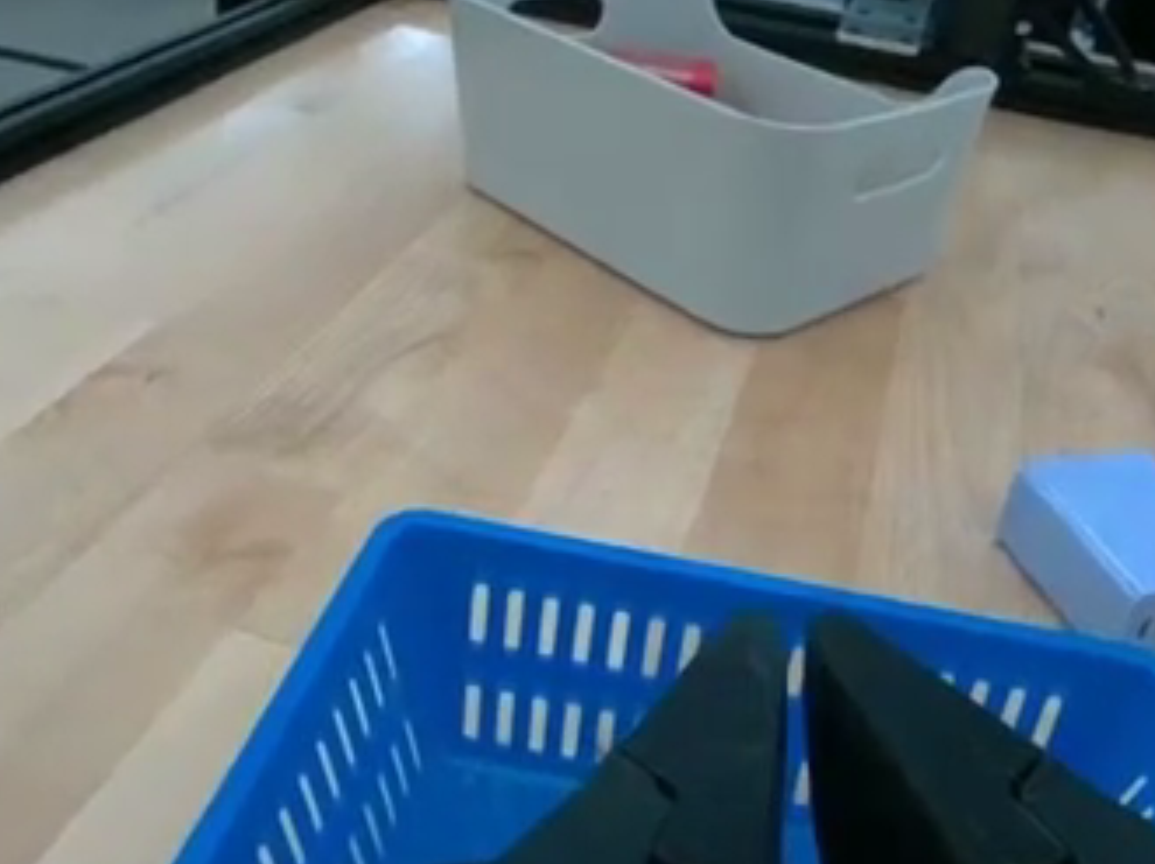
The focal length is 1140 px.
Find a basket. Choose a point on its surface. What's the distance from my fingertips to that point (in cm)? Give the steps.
Where the fingertips would meet: at (789, 650), depth ≈ 11.0 cm
Basket: at (757, 197), depth ≈ 37.2 cm
Ahead = object depth − fingertip depth = 37.2 − 11.0 = 26.2 cm
Right of the fingertips ≈ 1.4 cm
Down from the fingertips ≈ -10.2 cm
Straight-line distance = √(ahead² + right² + down²) = √(26.2² + 1.4² + (-10.2)²) = 28.2 cm
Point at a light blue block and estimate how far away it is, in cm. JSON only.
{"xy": [1121, 547], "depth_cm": 29.9}
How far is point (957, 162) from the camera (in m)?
0.439
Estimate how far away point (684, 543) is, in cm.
32.2
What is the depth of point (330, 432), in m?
0.342
